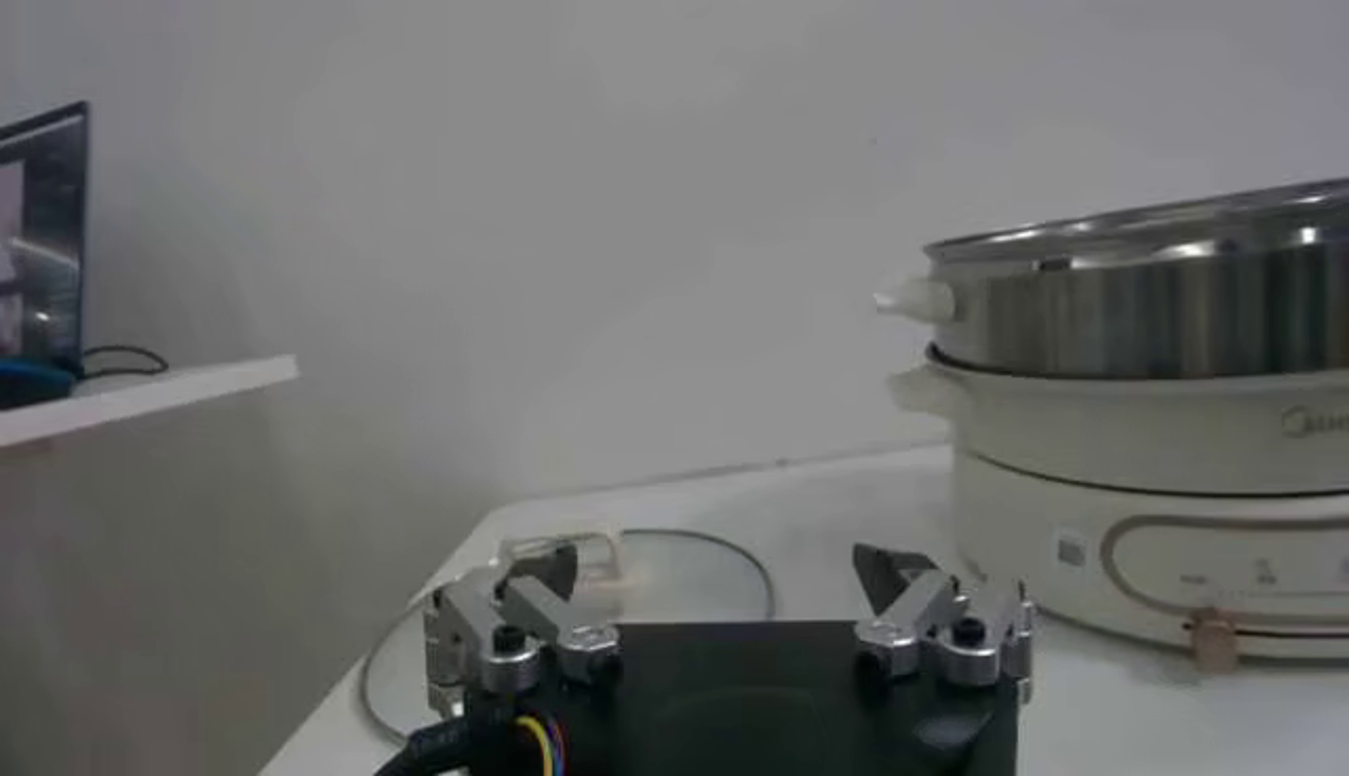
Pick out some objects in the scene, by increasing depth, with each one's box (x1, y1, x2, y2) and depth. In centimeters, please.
stainless steel steamer pot: [877, 179, 1349, 380]; 29.2 cm
white electric cooker: [877, 181, 1349, 668]; 32.4 cm
white wall shelf: [0, 356, 299, 447]; 41.0 cm

